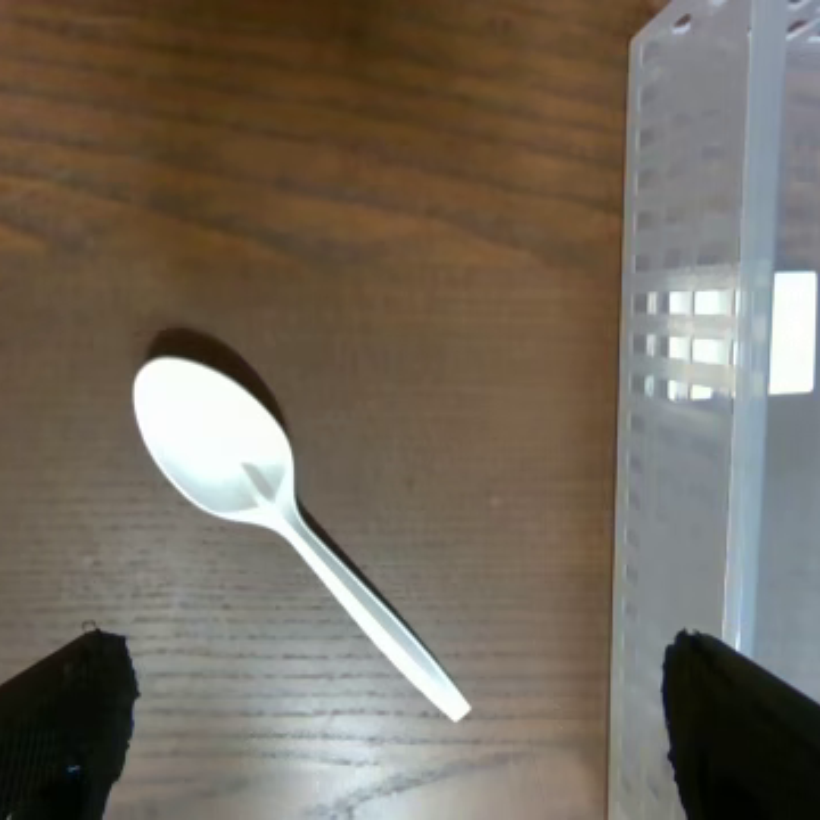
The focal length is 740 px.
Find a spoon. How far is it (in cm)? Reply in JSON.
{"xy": [215, 440], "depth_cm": 23.8}
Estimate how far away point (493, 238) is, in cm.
25.5
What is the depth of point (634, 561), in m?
0.26
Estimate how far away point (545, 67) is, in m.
0.25
